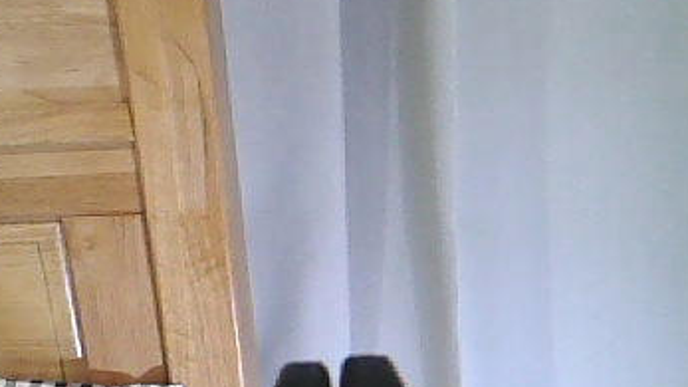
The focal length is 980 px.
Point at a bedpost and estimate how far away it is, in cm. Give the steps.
Position in the image: (177, 145)
Opposite edges: (135, 149), (230, 139)
Size in pixels = √((230 - 135)² + (149 - 139)²) = 96 px
Physical size ≈ 6.9 cm
Depth = focal length × physical size / size in pixels = 980 × 6.9 / 96 = 70.4 cm
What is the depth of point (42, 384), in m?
0.758
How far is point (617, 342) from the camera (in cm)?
84.7
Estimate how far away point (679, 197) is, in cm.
81.0
